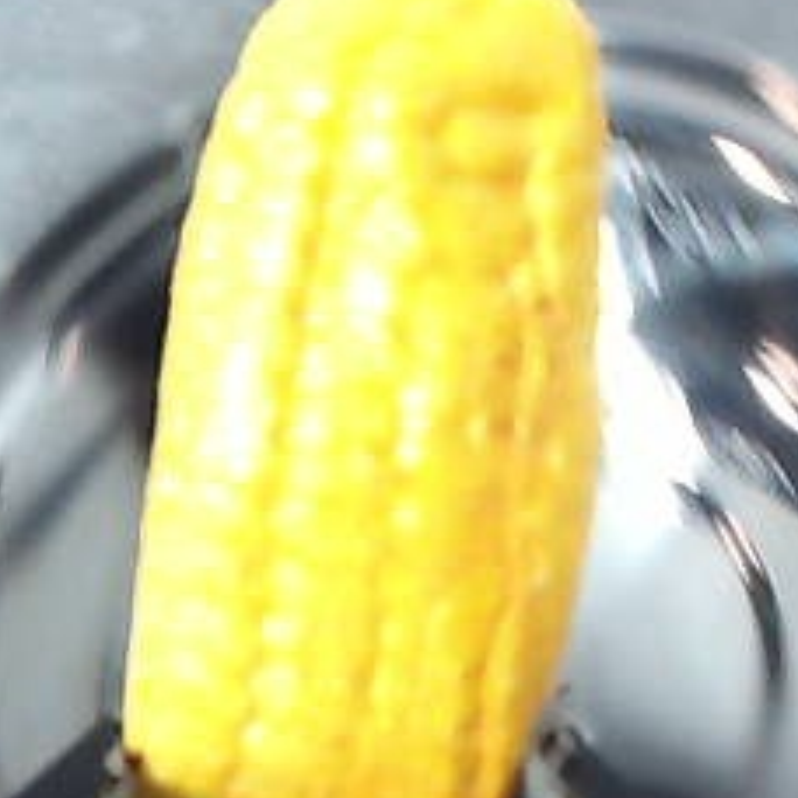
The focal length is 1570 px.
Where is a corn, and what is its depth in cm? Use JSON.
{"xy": [376, 418], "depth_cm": 11.2}
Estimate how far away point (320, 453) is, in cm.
11.3
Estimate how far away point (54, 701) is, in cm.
35.9
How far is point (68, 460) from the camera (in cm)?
37.3
